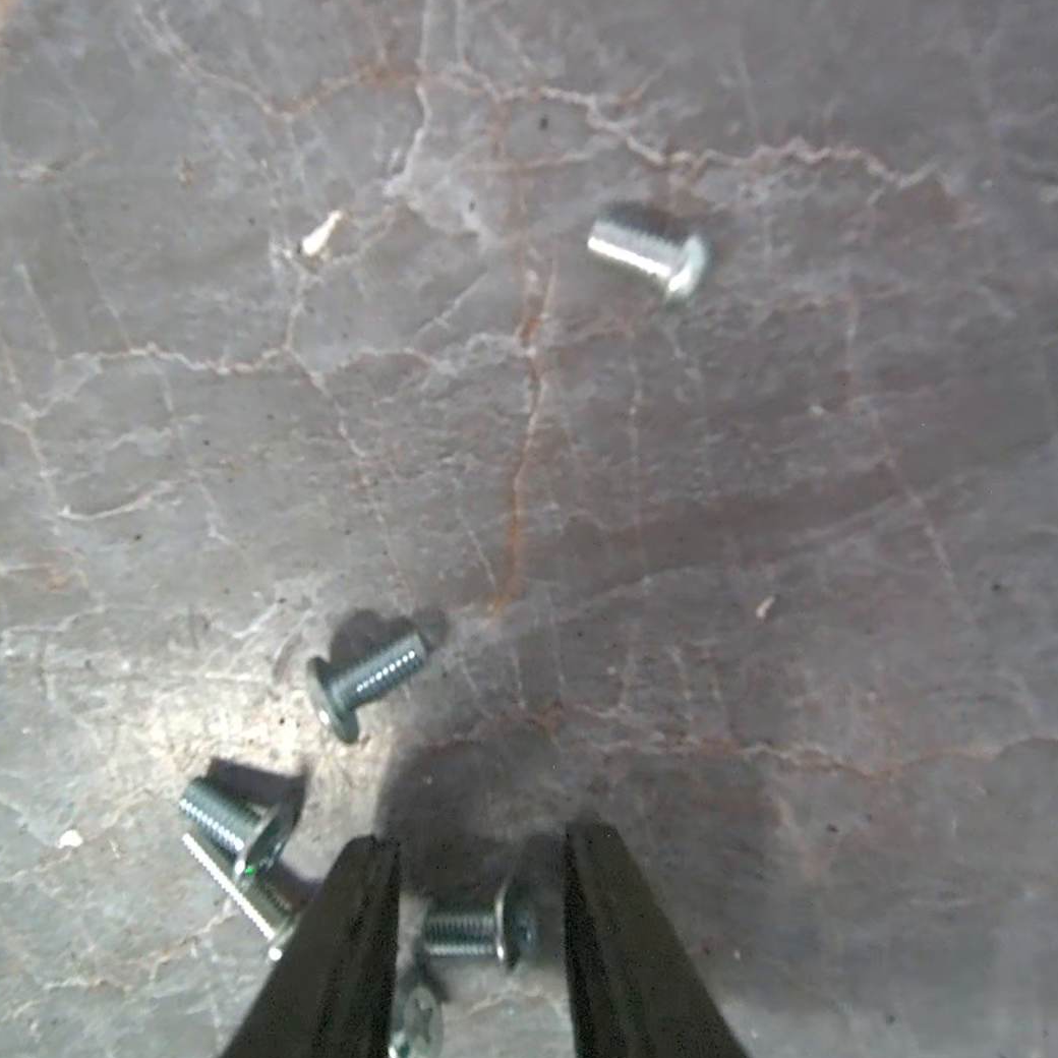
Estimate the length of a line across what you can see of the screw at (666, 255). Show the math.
Real span ≈ 1.4 cm
Edges: (601, 214), (702, 278)
Span in pixels = sqrt((702 - 601)^2 + (278 - 214)^2) = 120 px
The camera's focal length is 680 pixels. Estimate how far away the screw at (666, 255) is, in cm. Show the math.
Depth = focal length * real span / span in pixels = 680 * 1.4 / 120 = 7.9 cm
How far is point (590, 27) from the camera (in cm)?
8.2
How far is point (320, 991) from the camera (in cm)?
6.9
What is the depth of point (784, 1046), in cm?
10.0
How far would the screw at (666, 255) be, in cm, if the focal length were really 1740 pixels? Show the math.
Depth = focal length * real span / span in pixels = 1740 * 1.4 / 120 = 20.3 cm
